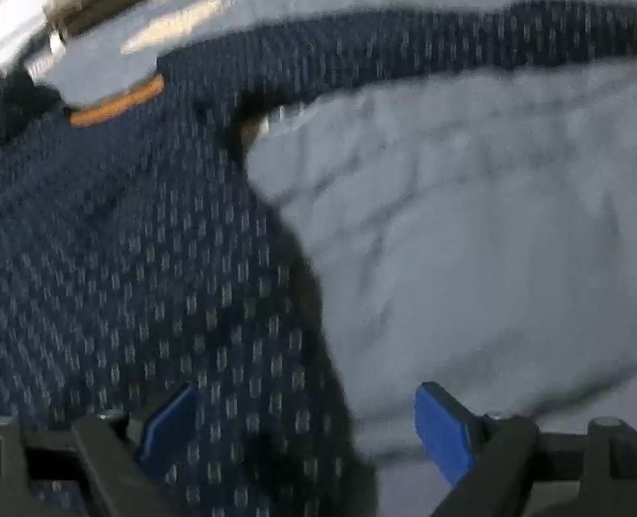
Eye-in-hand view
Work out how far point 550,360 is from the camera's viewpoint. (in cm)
15.3 cm or so.
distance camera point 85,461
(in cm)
It's about 7.2 cm away.
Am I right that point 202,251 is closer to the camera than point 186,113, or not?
yes
